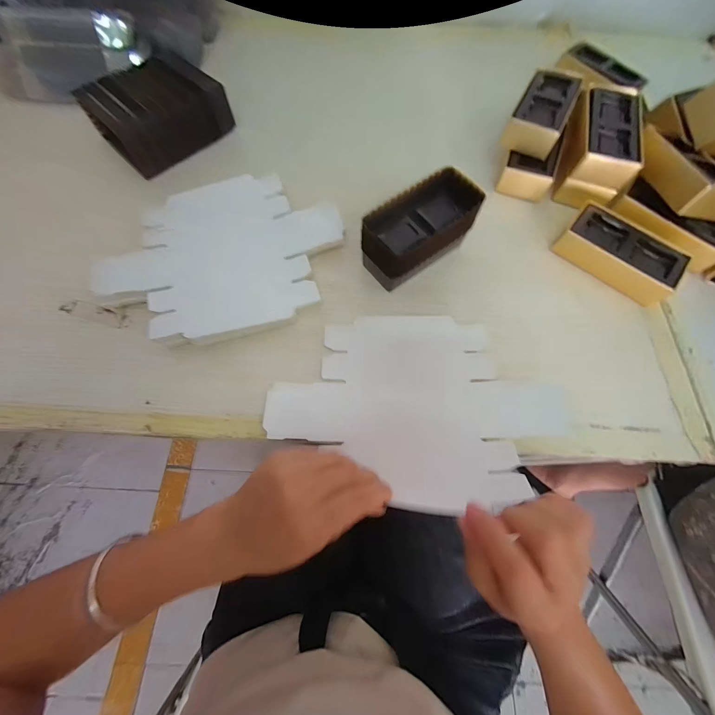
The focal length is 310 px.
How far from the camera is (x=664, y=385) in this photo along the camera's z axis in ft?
0.959

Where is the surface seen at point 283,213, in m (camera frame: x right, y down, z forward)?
(-0.083, -0.162, 0.348)

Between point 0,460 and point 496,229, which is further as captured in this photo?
point 0,460

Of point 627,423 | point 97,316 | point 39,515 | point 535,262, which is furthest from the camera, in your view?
point 39,515

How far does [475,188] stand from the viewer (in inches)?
11.75

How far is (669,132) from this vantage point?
36.2 centimetres

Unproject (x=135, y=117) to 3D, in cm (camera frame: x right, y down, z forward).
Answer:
(-24.0, -25.9, 33.5)

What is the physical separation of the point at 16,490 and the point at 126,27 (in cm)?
119.9

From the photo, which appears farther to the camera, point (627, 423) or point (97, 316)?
point (97, 316)

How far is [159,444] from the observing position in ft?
3.586

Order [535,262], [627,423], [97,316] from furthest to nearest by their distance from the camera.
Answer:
1. [535,262]
2. [97,316]
3. [627,423]

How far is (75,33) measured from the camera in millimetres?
417

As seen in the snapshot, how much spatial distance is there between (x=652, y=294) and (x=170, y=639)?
1206 millimetres

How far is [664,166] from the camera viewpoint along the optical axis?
329mm

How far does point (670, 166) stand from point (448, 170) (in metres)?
0.240

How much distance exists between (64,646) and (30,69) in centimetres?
67.3

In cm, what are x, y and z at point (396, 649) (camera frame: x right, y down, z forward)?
(3.9, 29.1, 30.9)

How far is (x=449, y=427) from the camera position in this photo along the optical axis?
0.298 metres

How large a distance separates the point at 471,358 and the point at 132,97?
1.527 ft

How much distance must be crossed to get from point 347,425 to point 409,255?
173 mm

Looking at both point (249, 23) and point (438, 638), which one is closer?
point (438, 638)

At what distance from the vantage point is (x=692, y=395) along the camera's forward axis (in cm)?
28.8

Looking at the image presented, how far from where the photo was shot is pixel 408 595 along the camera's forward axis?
33.5 centimetres
